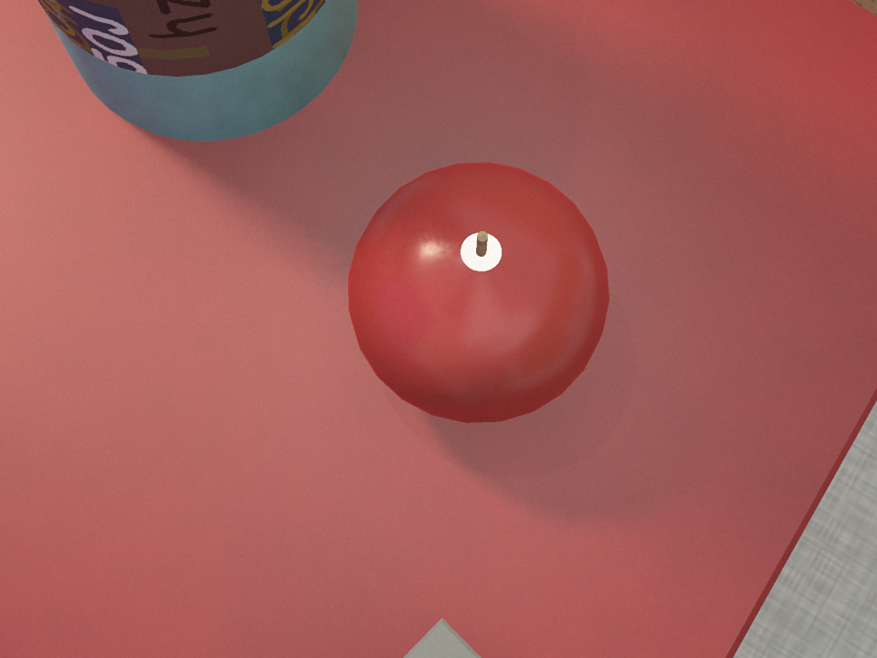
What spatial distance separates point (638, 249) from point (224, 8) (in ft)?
0.436

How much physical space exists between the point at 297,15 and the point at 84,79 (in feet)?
0.254

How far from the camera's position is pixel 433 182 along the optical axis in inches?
12.57

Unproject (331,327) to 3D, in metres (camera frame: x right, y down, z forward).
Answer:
(-0.030, 0.000, 0.364)

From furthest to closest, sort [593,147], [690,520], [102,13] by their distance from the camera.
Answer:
1. [593,147]
2. [690,520]
3. [102,13]

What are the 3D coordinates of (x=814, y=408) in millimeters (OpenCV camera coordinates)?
(102, 22, 356)

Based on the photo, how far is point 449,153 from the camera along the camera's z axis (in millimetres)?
379

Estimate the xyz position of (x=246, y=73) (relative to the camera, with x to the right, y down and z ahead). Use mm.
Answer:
(-51, -68, 348)

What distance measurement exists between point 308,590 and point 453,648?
3.21 inches

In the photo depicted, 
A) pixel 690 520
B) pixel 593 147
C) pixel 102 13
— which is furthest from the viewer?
pixel 593 147

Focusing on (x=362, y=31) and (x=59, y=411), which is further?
(x=362, y=31)

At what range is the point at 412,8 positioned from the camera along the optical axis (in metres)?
0.392

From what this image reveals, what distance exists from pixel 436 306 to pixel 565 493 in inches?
2.98

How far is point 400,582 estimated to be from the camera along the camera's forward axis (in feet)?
1.127

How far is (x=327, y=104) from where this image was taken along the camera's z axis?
0.383 m

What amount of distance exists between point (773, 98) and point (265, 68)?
0.148 metres

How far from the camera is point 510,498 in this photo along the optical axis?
350mm

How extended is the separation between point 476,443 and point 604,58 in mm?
122

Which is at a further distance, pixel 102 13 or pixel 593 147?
pixel 593 147

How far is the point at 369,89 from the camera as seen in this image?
1.262 feet

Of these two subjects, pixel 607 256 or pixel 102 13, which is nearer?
pixel 102 13

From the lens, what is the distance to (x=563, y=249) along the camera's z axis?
1.018 ft

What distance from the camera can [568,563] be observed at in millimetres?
345
